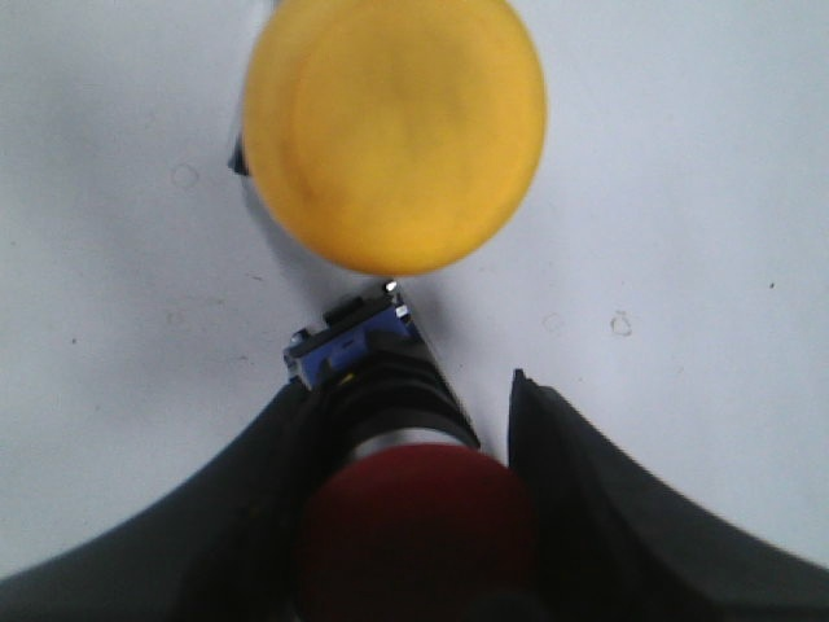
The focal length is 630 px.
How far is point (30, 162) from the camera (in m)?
0.13
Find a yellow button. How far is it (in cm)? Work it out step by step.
Pixel: (395, 113)
Endpoints: (244, 138), (543, 138)
Span in pixels = 543 − 244 = 299 px
Real span ≈ 3.7 cm
Depth = focal length × real span ÷ span in pixels = 630 × 3.7 ÷ 299 = 7.8 cm
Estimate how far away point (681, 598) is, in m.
0.06
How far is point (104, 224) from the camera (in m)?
0.14
